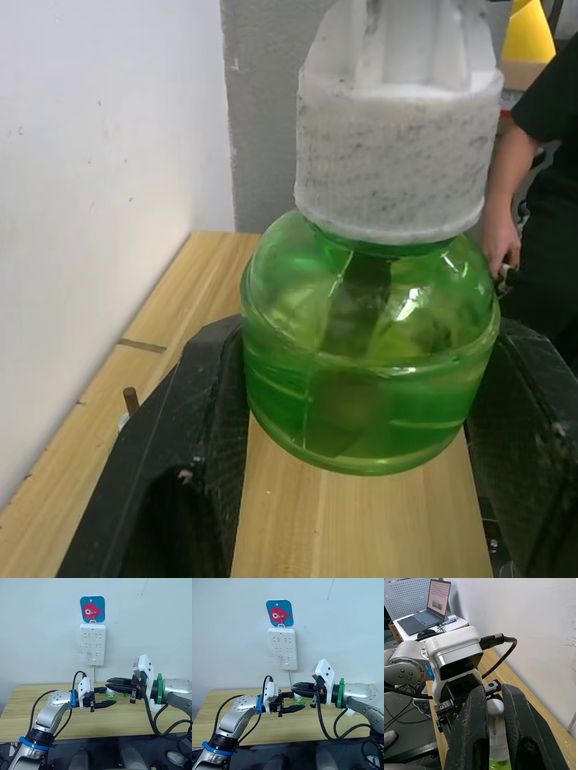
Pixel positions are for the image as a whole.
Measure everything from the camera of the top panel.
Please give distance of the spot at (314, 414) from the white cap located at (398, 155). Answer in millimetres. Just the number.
40
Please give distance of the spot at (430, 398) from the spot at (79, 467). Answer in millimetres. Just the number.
316
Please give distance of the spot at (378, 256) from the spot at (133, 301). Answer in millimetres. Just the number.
438
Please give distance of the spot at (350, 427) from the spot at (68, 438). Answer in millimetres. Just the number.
329
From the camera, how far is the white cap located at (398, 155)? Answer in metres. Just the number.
0.055
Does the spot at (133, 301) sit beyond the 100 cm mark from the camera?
no
